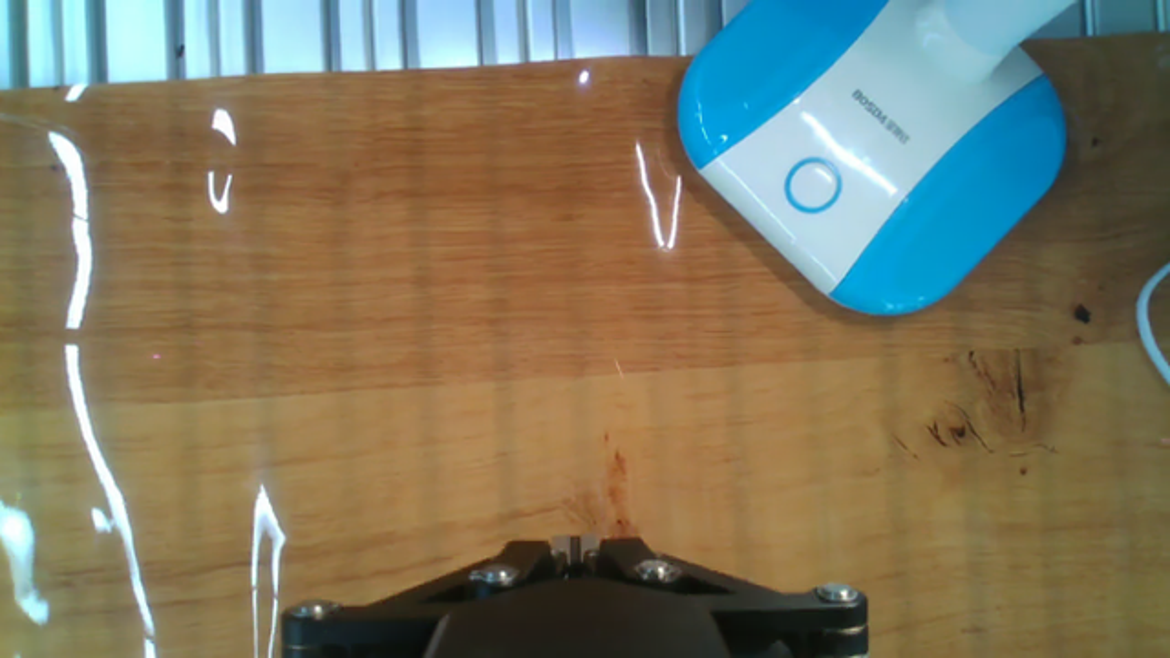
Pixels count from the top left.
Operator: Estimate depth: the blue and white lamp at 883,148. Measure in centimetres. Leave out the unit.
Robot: 37.7
